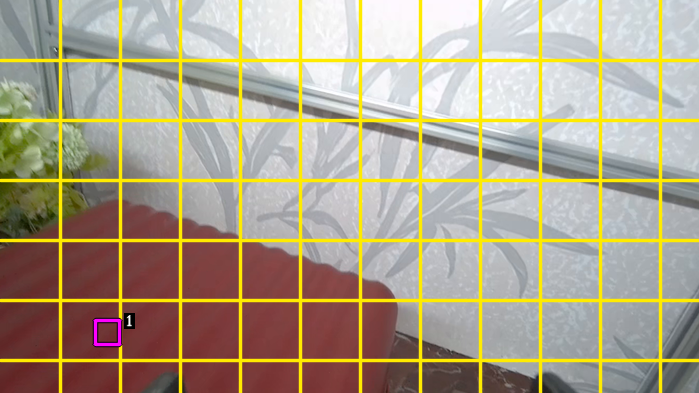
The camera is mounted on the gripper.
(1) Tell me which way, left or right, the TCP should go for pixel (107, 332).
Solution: Left
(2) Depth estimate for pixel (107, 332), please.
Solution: 276 millimeters
